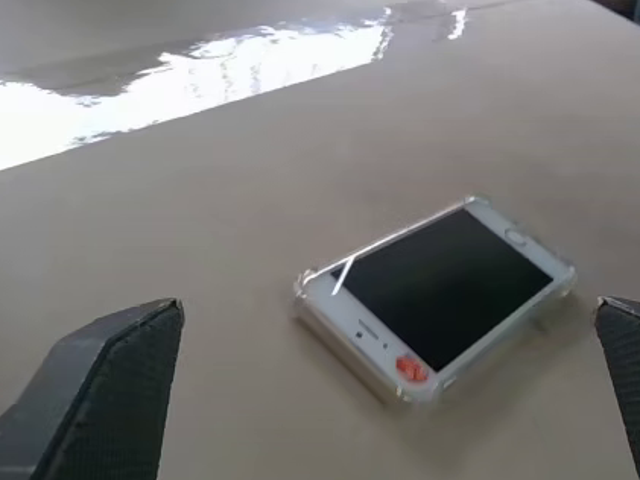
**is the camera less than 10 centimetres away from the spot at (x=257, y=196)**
no

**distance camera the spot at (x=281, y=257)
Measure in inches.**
8.8 inches

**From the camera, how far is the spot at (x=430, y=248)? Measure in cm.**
24.4 centimetres

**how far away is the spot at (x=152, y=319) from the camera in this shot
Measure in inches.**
3.5 inches

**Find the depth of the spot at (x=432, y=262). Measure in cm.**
23.7 centimetres

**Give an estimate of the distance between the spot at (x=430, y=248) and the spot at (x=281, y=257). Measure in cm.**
6.2 centimetres

